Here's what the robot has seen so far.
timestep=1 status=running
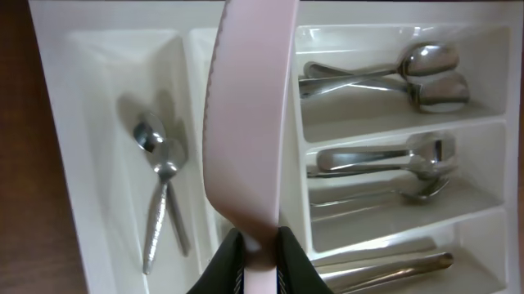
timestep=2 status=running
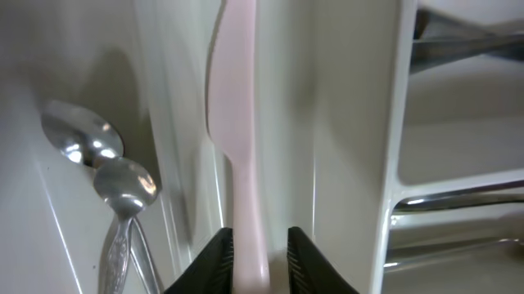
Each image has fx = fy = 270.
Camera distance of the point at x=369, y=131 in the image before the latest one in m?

0.252 meters

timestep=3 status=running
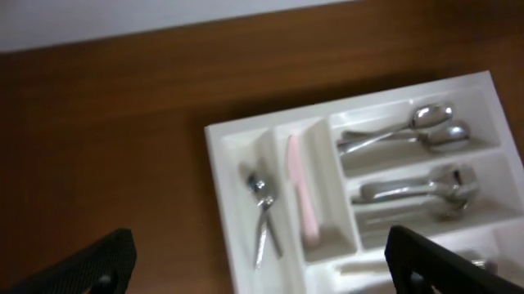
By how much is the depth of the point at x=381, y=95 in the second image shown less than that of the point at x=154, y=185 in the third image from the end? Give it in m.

0.145 meters

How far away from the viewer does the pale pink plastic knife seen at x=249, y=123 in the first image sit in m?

0.078 meters

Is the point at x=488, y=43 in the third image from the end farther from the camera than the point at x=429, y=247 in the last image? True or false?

True

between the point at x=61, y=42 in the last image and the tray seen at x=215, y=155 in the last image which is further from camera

The point at x=61, y=42 in the last image

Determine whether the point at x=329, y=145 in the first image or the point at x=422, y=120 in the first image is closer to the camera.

The point at x=329, y=145 in the first image

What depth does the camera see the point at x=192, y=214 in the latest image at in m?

0.421 meters

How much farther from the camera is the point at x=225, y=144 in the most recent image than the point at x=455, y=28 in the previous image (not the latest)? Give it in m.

0.264 meters

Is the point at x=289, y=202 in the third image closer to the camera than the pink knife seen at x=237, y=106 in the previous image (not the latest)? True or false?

False

